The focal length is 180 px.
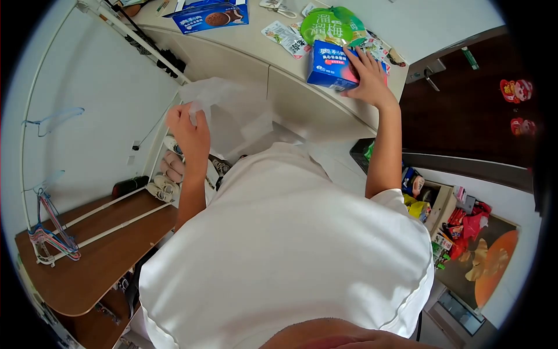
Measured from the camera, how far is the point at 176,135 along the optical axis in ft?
1.12

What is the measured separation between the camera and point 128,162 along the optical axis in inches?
43.42

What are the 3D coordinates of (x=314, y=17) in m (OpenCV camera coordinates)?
(0.126, -0.466, 0.384)

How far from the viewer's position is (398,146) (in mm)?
333

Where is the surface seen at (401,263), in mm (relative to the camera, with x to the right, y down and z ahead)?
(165, 119, 162)

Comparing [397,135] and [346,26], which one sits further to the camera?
[346,26]

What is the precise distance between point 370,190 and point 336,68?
0.32 metres

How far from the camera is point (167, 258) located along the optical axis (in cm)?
21.4

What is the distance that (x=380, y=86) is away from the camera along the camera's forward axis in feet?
1.03

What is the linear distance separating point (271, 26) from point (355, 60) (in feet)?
0.91

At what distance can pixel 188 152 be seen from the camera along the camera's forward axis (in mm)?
352

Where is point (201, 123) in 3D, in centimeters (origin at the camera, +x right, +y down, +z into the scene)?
(-14.7, -9.8, 34.0)

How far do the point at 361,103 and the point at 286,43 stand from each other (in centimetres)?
28.0

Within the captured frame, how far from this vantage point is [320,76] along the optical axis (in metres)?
0.39

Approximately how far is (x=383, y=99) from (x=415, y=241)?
0.961 feet

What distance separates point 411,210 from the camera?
1108mm

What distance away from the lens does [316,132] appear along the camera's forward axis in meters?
1.56

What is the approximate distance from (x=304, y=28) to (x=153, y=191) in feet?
5.13

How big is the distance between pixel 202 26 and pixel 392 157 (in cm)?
63.4
